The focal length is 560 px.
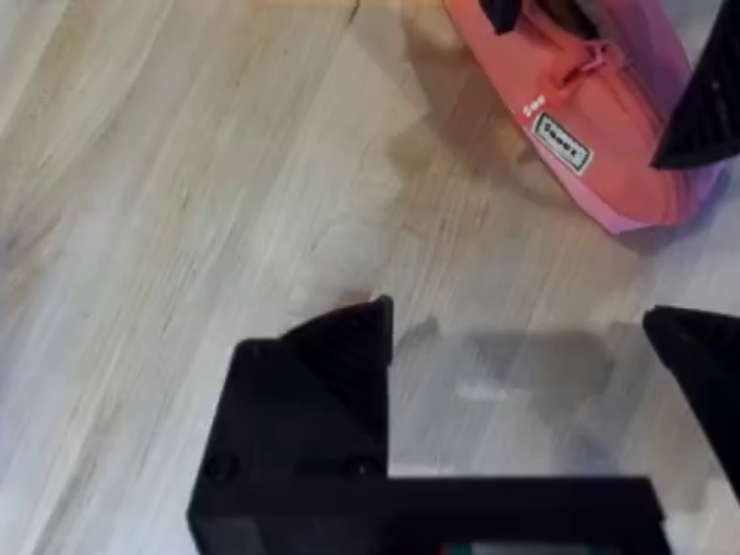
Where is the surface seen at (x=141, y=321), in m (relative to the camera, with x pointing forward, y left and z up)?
(0.376, 0.150, -0.029)

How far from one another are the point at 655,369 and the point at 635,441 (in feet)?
0.129

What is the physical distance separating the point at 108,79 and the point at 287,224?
0.192m

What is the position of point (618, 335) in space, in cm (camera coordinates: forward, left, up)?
(29.8, -13.5, -3.1)

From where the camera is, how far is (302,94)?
1.250ft

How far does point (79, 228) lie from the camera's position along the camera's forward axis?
405 mm

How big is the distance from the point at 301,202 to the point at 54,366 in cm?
20.1

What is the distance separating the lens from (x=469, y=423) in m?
0.309

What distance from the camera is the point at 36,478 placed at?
0.372m

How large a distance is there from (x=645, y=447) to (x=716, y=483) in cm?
3.6

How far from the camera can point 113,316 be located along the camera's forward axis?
1.255 ft

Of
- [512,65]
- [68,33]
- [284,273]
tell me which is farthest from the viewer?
[68,33]

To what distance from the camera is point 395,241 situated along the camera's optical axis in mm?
342

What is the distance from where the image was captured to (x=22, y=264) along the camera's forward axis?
0.411m

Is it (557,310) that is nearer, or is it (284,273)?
(557,310)

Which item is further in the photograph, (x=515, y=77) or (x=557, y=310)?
(x=557, y=310)

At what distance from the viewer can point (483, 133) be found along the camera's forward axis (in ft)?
1.122

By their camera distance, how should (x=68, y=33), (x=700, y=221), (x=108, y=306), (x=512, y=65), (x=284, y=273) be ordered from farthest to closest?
(x=68, y=33)
(x=108, y=306)
(x=284, y=273)
(x=700, y=221)
(x=512, y=65)

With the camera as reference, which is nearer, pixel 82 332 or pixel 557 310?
pixel 557 310

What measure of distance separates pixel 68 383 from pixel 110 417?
0.041 meters

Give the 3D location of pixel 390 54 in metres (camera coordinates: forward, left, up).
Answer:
(0.370, -0.014, 0.146)

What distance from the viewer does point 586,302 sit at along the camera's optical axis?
1.004 feet

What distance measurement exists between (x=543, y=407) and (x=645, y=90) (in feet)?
0.543
